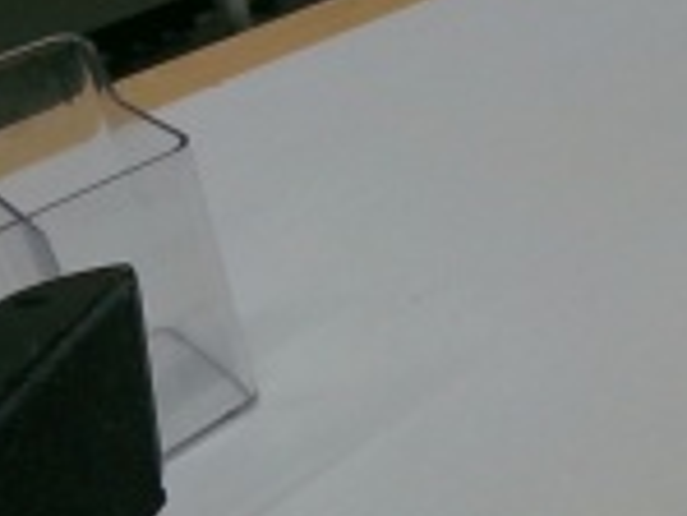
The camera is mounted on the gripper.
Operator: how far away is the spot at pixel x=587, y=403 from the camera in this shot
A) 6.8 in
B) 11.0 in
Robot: B)
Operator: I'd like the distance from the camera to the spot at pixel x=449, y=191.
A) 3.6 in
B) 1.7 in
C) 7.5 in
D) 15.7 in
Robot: D)
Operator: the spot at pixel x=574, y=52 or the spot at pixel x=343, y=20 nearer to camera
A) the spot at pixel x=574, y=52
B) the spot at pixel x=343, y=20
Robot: A)
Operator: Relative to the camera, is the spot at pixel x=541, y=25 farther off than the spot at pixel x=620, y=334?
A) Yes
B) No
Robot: A)
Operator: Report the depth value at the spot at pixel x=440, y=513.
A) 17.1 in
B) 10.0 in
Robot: B)
